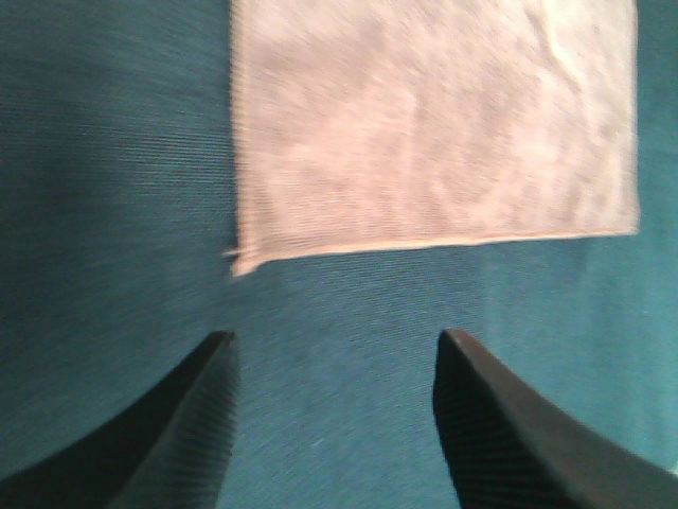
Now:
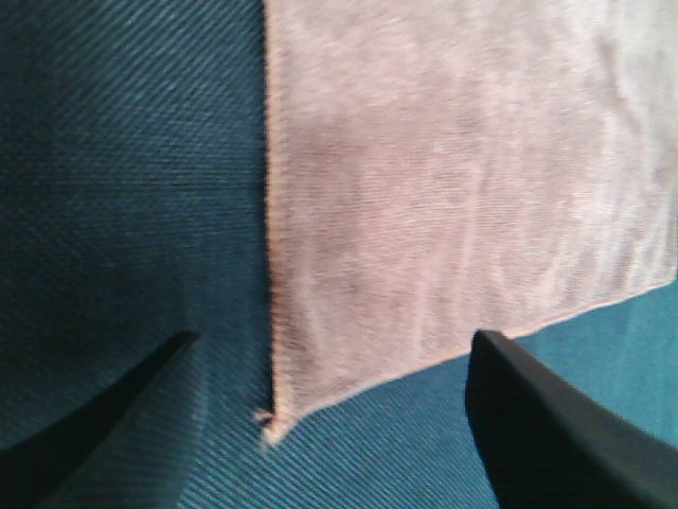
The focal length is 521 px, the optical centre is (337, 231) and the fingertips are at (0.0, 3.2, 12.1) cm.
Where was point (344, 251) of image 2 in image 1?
[298, 143]
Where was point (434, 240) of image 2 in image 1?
[377, 148]
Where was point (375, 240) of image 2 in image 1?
[324, 140]
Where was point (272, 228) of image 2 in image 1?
[237, 114]
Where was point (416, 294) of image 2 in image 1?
[362, 189]
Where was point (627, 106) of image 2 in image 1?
[562, 67]
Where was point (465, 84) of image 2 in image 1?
[399, 31]
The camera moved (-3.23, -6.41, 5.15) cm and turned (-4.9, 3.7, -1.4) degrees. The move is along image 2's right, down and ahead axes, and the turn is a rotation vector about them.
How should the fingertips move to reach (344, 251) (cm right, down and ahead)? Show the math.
In image 1: (298, 143)
Lens distortion: small
With the camera's turn undone = (298, 143) rotated by (4.9, -3.7, 1.4) degrees = (266, 94)
Disparity in y = 94 - 251 = -157 px
Pixels from centre = 94 - 231 = -137 px
Depth = (focal length · move down - pixels from centre · move ahead) / disparity = (521 · (-6.41) - (-137) · 5.15) / (-157) = (-3339.61 - (-705.55)) / (-157) = -2634.06 / (-157) = 16.8 cm
Right of the camera = (x - centre x) · depth / focal length = (344 - 337) · 16.8 / 521 = 0.2 cm
Down from the camera = (y - centre y) · depth / focal length = (251 - 231) · 16.8 / 521 = 0.6 cm
From the fingertips = (right, down, depth) - fingertips = (0.2, 0.6, 16.8) - (0.0, 3.2, 12.1) = (0.2, -2.6, 4.7) cm
Between the fingers? no
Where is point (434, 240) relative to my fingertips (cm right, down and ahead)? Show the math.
In image 1: (377, 148)
Lens distortion: small
With the camera's turn undone = (377, 148) rotated by (4.9, -3.7, 1.4) degrees = (346, 102)
Disparity in y = 102 - 240 = -138 px
Pixels from centre = 102 - 231 = -129 px
Depth = (focal length · move down - pixels from centre · move ahead) / disparity = (521 · (-6.41) - (-129) · 5.15) / (-138) = (-3339.61 - (-664.35)) / (-138) = -2675.26 / (-138) = 19.4 cm
Right of the camera = (x - centre x) · depth / focal length = (434 - 337) · 19.4 / 521 = 3.6 cm
Down from the camera = (y - centre y) · depth / focal length = (240 - 231) · 19.4 / 521 = 0.3 cm
From the fingertips = (right, down, depth) - fingertips = (3.6, 0.3, 19.4) - (0.0, 3.2, 12.1) = (3.6, -2.9, 7.3) cm
Between the fingers? no
